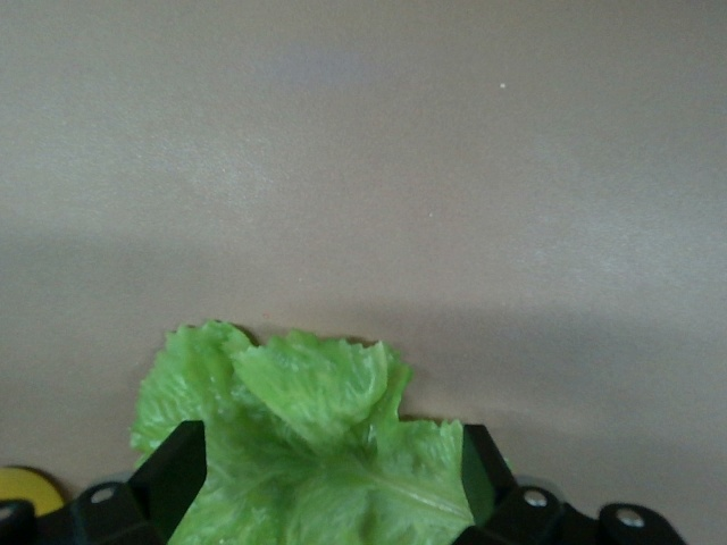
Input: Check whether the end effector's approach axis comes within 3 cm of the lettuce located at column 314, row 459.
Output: Yes
